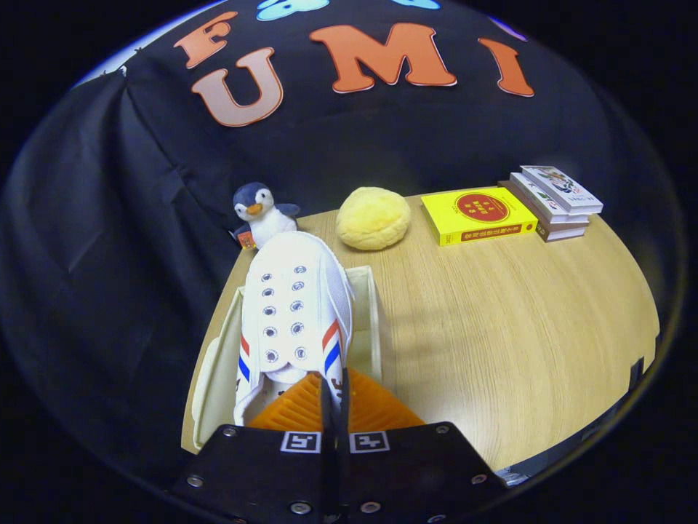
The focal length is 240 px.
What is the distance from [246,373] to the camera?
0.414 feet

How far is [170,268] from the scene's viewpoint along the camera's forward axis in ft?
2.49

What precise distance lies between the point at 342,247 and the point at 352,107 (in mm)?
486

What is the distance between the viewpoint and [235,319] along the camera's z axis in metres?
0.29

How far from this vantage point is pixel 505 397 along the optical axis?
0.24 meters

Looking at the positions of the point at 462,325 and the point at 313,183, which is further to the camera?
the point at 313,183

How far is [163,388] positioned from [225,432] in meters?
0.87

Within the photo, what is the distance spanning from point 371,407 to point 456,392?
0.922ft

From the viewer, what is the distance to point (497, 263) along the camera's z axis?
444 millimetres

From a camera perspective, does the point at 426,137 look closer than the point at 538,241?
No

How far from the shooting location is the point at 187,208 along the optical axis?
77.2cm

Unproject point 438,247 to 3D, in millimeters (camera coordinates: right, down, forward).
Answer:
(206, -41, 525)

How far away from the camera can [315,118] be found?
60.4 cm

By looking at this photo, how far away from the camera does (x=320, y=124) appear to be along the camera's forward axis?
2.028 ft

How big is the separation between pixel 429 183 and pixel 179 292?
3.503 feet

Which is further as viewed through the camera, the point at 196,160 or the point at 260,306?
the point at 196,160

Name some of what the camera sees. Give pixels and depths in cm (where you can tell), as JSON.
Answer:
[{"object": "white canvas shoe", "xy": [292, 306], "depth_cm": 15.2}, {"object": "wooden table", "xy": [516, 327], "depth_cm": 33.0}, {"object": "small penguin plush", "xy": [260, 212], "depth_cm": 54.2}, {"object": "round yellow plush", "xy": [374, 217], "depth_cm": 49.2}, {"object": "open white storage box", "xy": [371, 320]}, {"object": "yellow book", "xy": [478, 214], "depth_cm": 51.5}]

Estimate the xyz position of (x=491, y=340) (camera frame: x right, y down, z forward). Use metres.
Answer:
(0.242, 0.146, 0.331)
